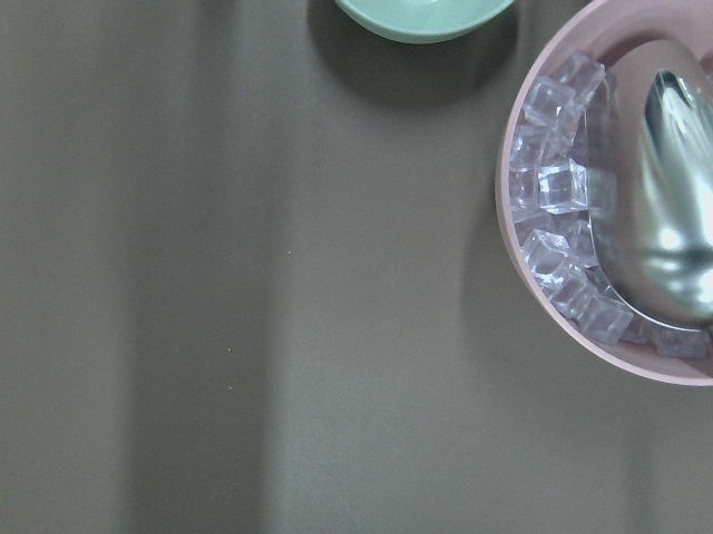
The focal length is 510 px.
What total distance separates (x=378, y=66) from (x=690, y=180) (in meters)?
0.190

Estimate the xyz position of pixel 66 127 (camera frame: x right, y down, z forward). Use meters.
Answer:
(-0.187, -0.089, 0.330)

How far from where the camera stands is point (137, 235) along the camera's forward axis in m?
0.333

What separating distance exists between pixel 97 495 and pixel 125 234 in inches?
6.83

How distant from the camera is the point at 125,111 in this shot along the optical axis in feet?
1.082

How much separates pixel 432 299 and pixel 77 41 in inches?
11.11

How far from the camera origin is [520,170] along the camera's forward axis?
0.275 meters

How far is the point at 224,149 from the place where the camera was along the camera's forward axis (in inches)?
13.06

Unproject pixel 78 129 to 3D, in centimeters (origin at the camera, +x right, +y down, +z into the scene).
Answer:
(-17.9, -8.7, 33.0)

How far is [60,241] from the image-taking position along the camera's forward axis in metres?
0.332

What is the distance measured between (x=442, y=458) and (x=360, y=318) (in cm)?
10.8

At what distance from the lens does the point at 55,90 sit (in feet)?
1.078

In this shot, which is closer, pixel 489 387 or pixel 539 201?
pixel 539 201

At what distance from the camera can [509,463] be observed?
1.120 feet

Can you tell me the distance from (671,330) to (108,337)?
13.11 inches

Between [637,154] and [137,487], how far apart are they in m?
0.360

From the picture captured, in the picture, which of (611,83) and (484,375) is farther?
(484,375)

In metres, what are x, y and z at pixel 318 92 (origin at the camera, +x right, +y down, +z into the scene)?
(-0.026, -0.111, 0.331)

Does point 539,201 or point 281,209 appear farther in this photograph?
point 281,209

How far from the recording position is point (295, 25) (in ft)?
1.081

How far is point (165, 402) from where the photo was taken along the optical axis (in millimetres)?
337
